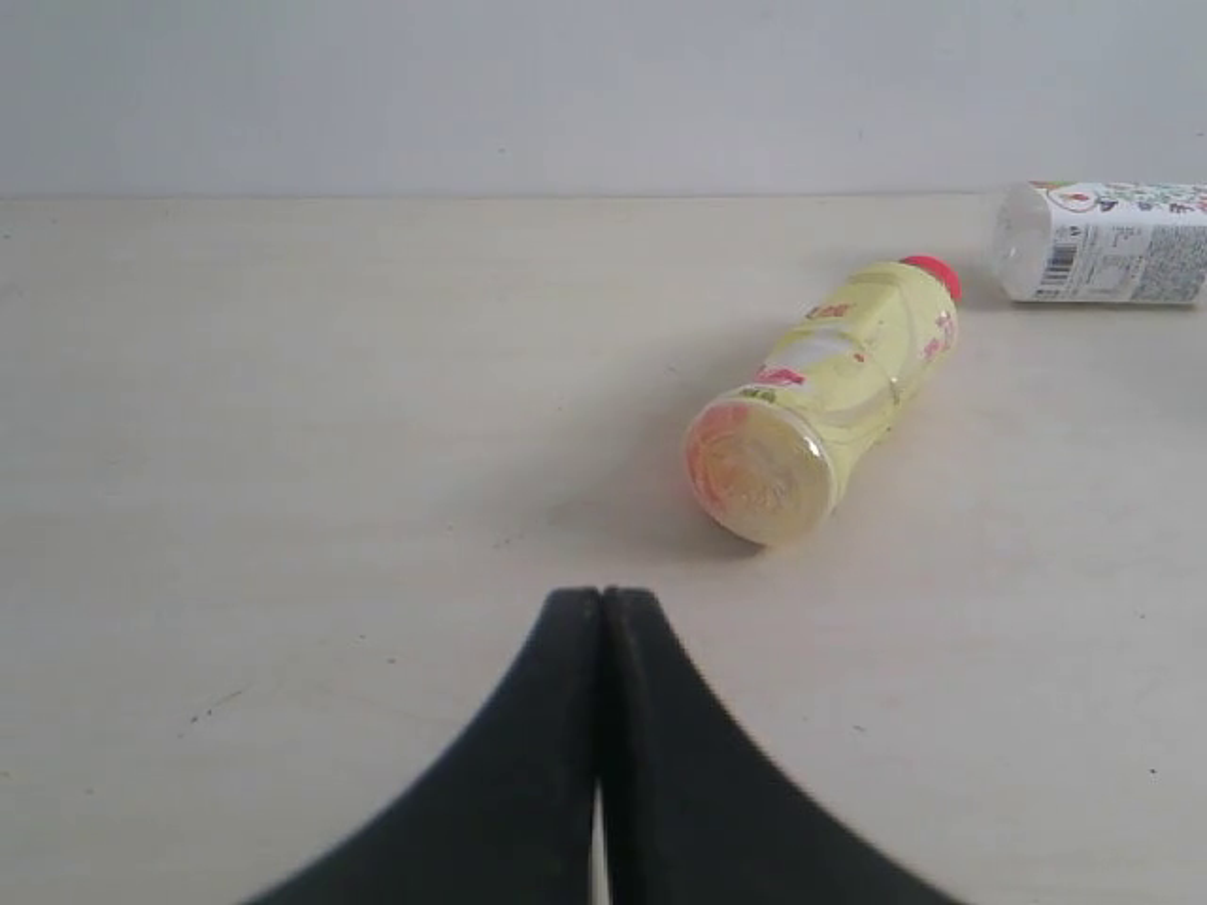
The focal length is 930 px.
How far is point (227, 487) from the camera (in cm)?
39.8
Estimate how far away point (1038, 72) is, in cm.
63.8
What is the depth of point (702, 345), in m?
0.503
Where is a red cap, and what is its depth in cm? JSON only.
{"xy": [915, 263], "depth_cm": 47.7}
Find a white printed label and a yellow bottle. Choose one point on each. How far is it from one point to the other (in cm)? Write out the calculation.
White printed label: pixel (1124, 244), depth ≈ 51.8 cm
Yellow bottle: pixel (777, 444), depth ≈ 32.5 cm
Gap across the image ≈ 25.0 cm
Depth gap = 51.8 - 32.5 = 19.3 cm
Total distance = √(gap across the image² + depth gap²) = √(25.0² + 19.3²) = 31.6 cm
